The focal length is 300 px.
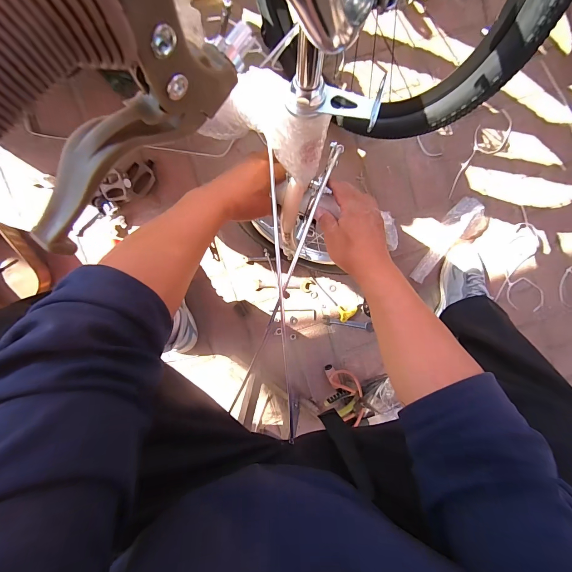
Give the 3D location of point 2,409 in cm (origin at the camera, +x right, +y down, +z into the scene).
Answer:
(-17.2, 7.5, 18.2)

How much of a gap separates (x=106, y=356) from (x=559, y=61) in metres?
1.201

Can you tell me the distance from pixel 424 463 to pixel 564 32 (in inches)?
42.97

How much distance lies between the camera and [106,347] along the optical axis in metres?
0.217

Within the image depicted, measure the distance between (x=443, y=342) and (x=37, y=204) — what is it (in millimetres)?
826

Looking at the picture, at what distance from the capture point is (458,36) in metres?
0.756

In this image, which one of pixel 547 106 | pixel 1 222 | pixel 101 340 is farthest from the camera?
pixel 547 106

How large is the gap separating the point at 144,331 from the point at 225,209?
0.184 m

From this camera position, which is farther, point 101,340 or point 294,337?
point 294,337

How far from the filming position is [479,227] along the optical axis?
0.799 m

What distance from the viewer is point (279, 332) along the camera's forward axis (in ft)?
2.514

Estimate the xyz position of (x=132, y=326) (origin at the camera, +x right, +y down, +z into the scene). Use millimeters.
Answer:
(-121, 32, 237)

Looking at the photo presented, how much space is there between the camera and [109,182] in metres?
0.668

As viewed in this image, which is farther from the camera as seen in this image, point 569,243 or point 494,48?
point 569,243

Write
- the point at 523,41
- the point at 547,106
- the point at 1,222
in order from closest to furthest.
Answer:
the point at 523,41, the point at 1,222, the point at 547,106

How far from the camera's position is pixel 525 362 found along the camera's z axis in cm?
49.3

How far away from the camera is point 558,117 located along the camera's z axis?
2.673 feet

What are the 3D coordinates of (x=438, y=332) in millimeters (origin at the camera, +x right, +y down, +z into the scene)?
(171, 53, 337)

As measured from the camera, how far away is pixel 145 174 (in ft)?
2.194

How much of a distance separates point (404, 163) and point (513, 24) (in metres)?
0.366

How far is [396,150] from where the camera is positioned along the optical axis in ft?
2.503

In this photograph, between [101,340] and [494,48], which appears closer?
[101,340]

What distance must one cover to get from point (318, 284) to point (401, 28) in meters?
0.660
